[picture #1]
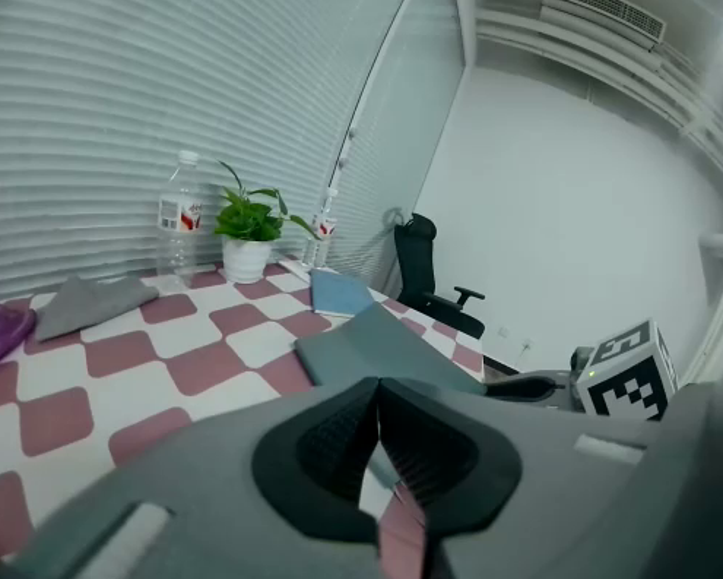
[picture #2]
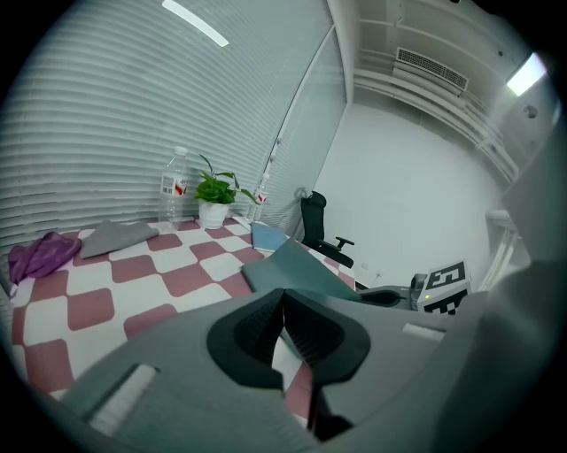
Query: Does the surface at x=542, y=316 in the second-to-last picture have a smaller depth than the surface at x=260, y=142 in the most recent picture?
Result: no
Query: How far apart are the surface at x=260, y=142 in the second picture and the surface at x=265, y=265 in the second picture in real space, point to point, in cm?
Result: approx. 58.1 cm
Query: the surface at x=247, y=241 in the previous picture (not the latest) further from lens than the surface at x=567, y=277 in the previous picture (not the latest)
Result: no
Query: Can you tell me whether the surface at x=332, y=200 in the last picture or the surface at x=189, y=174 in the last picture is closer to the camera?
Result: the surface at x=189, y=174 in the last picture
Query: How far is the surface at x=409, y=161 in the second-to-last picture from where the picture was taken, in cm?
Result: approx. 118.1 cm
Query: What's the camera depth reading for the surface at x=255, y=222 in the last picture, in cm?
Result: approx. 60.7 cm
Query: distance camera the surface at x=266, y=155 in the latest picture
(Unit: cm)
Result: approx. 67.6 cm
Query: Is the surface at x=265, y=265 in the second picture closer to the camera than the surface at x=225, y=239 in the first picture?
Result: yes
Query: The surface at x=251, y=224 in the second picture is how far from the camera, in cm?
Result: approx. 58.0 cm
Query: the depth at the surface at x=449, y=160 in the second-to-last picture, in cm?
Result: approx. 152.2 cm
